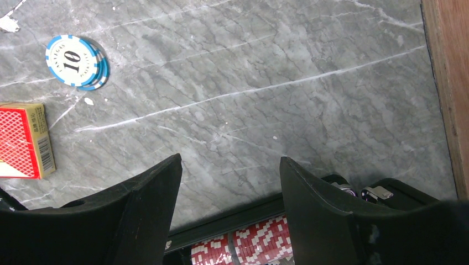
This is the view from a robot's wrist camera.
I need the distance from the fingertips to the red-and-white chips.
About 4.4 inches.
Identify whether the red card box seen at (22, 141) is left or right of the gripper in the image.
Left.
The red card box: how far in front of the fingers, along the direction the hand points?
About 1.6 inches.
